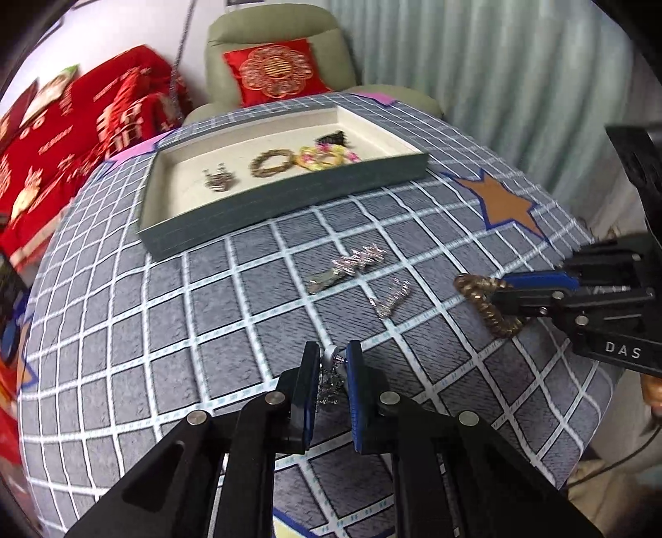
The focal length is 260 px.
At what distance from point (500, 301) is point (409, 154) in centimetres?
16.8

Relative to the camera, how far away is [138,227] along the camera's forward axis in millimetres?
156

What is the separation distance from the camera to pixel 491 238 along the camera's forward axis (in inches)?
8.20

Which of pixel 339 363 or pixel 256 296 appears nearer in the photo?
pixel 339 363

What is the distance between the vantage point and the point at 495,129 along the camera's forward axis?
0.640 metres

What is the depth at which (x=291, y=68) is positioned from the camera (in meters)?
0.817

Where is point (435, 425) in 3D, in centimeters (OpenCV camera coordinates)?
(3.1, 4.3, 6.5)

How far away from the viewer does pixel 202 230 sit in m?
0.183

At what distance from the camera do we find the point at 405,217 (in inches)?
8.48

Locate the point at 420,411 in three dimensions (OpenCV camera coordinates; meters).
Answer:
(0.026, 0.039, 0.068)

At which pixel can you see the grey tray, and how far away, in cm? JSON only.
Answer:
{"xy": [289, 198], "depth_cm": 20.3}

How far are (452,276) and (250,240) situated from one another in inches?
6.28

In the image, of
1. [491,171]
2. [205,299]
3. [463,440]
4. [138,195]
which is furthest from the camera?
[491,171]

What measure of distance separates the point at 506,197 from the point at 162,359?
391 mm

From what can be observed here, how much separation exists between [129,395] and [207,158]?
0.302 m

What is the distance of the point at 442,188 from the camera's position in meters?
0.253

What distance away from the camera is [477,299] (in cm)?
13.0

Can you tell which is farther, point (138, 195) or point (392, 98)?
point (392, 98)

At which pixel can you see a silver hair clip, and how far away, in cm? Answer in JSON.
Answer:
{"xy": [355, 264], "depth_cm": 18.0}
